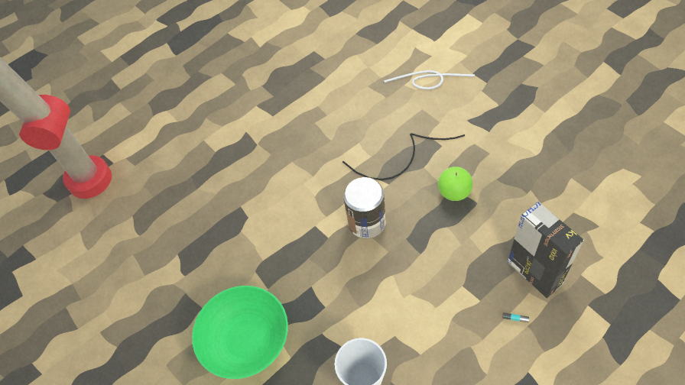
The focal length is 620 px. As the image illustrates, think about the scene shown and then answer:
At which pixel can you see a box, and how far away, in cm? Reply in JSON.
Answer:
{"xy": [543, 249], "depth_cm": 100.7}

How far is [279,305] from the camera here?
109.6 centimetres

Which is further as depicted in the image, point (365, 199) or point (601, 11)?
point (601, 11)

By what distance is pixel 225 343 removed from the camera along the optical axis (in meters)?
1.107

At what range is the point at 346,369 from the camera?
103.8cm

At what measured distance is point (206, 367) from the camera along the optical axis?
41.13 inches

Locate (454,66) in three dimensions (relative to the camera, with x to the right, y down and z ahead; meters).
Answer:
(0.255, -0.288, 1.420)

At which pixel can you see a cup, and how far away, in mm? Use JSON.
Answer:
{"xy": [361, 363], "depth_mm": 1061}

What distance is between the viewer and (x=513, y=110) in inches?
52.57

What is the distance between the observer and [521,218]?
1.007m

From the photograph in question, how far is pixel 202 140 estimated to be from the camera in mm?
1370

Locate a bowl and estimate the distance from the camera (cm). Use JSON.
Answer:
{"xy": [239, 332], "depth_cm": 111.6}

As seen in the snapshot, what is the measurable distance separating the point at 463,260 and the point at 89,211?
769 millimetres

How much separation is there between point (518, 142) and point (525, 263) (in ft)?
1.005

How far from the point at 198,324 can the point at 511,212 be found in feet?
2.034

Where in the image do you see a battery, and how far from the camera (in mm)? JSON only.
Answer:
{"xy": [515, 317], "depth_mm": 1078}

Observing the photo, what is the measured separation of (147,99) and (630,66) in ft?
3.582

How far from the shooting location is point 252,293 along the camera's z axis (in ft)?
3.686

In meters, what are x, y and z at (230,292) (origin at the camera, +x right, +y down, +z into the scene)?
(-0.202, 0.181, 1.122)

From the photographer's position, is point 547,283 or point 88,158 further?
point 88,158

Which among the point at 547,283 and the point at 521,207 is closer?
the point at 547,283
